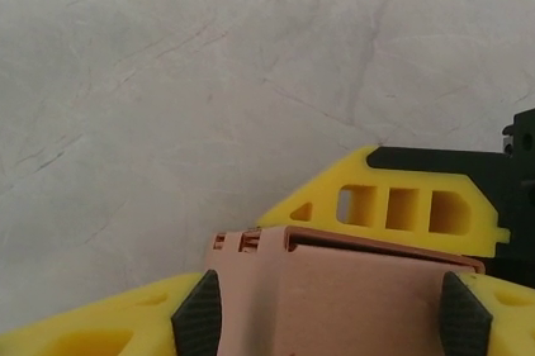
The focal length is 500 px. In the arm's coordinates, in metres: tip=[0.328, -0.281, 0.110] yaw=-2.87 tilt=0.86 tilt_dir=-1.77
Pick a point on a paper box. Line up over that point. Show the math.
Paper box: at (334, 312)
Going straight down, the gripper lands at: (205, 281)
Gap right in the image ≈ -0.001 m
Gap up in the image ≈ -0.002 m
Image right, in the arm's axes = (cos(yaw), sin(yaw)) = (cos(-2.87), sin(-2.87)) = (-0.963, -0.268)
Image up, in the arm's axes = (-sin(yaw), cos(yaw)) = (0.268, -0.963)
Move = gap right · image right + gap up · image up = -0.001 · (-0.963, -0.268) + (-0.002) · (0.268, -0.963) = (0.000, 0.002) m
Target = tip + move = (0.328, -0.281) + (0.000, 0.002) = (0.328, -0.279) m
Distance to move = √(0.000² + 0.002²) = 0.002 m
Already lined up (within 0.02 m)? 0.002 < 0.02, so yes
